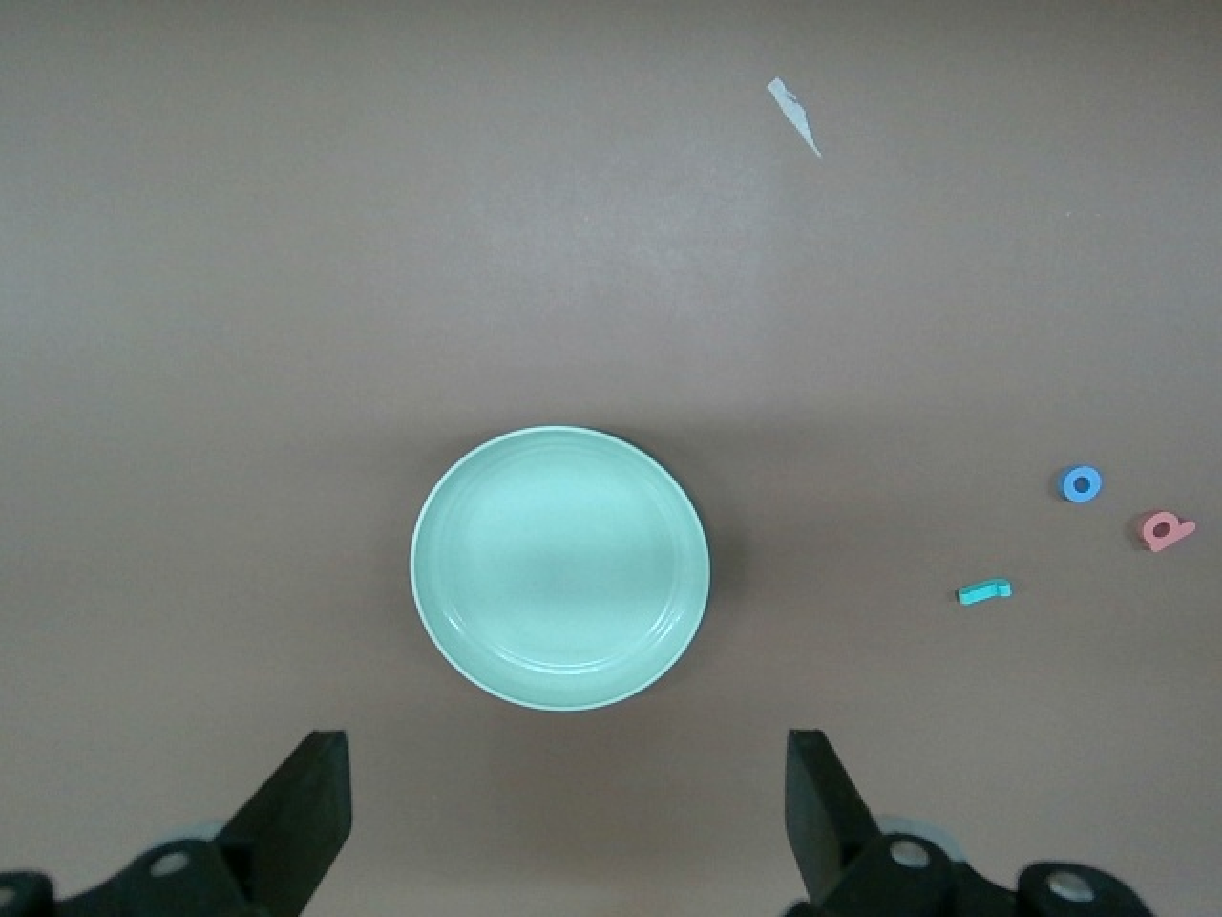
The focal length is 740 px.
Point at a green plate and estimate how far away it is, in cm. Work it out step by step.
Pixel: (558, 545)
Opposite edges: (411, 568), (709, 568)
Size in pixels = 709 - 411 = 298 px
Physical size ≈ 19.9 cm
Depth = focal length · physical size / size in pixels = 740 · 19.9 / 298 = 49.4 cm
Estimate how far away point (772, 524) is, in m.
0.51
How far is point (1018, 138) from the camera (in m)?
0.45
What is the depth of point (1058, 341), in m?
0.48
